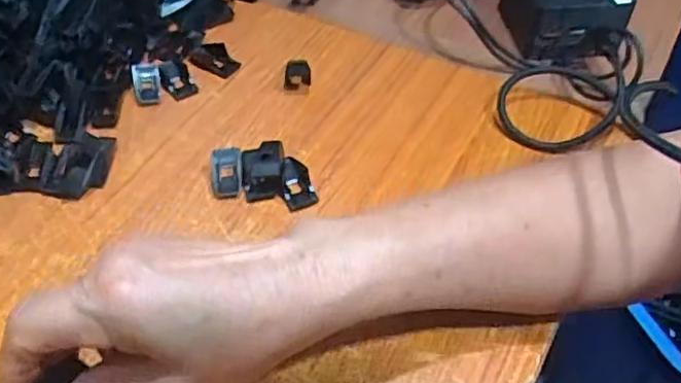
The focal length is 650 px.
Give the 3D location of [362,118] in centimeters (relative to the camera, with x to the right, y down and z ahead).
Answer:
(1.5, -5.0, 44.9)

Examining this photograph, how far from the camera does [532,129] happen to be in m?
0.452

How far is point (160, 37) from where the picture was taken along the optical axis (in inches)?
19.36

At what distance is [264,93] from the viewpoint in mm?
470

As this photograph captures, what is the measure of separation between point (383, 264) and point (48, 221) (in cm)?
22.6

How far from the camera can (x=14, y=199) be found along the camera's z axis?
400 millimetres

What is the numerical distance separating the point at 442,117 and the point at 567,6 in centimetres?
12.1

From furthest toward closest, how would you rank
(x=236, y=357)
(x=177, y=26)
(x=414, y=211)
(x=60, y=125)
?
1. (x=177, y=26)
2. (x=60, y=125)
3. (x=414, y=211)
4. (x=236, y=357)

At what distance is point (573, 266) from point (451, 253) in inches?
2.52

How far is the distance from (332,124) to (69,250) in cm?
18.8

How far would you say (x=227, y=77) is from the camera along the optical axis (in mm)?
483

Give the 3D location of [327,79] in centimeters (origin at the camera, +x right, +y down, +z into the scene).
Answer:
(-1.0, -8.1, 47.2)

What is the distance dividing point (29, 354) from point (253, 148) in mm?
210

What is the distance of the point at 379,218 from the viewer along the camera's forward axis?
0.298 metres

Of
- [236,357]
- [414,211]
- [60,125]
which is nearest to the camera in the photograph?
[236,357]

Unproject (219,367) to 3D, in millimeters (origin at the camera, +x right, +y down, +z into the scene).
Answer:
(-48, 69, 255)

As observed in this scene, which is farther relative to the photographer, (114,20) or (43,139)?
(114,20)

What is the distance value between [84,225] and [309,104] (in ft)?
0.565

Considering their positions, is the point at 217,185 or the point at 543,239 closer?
the point at 543,239

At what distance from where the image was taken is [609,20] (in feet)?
1.540

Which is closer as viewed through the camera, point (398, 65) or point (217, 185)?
point (217, 185)

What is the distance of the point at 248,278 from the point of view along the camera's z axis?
265mm

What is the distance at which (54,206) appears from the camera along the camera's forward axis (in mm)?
398
